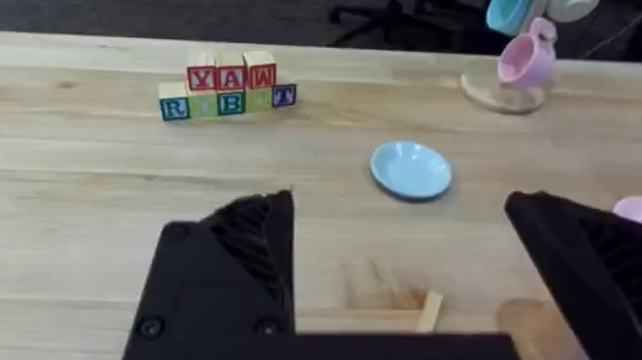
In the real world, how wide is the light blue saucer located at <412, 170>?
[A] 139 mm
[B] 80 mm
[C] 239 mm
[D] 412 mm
B

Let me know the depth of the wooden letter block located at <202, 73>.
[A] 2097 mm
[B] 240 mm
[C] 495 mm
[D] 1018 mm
C

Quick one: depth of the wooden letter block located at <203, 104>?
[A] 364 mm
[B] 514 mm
B

